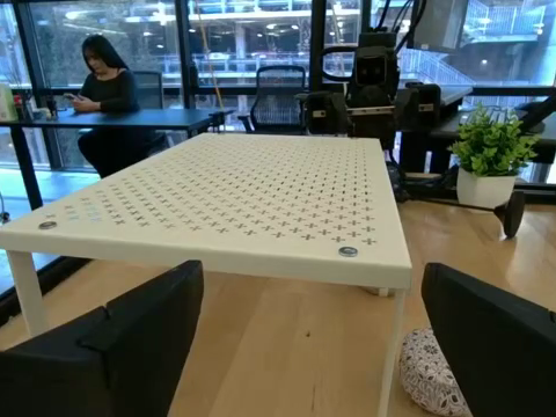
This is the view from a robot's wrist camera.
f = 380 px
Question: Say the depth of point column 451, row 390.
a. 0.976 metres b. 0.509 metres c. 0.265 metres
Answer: c

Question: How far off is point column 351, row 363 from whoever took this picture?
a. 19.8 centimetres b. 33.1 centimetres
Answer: b

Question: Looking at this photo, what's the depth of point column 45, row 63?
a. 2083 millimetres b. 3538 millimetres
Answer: b

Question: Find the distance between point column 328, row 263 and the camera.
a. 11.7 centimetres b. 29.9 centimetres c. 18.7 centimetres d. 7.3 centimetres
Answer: c

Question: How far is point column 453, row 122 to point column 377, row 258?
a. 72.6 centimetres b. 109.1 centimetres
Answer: b

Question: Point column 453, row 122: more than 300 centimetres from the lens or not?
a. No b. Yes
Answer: a

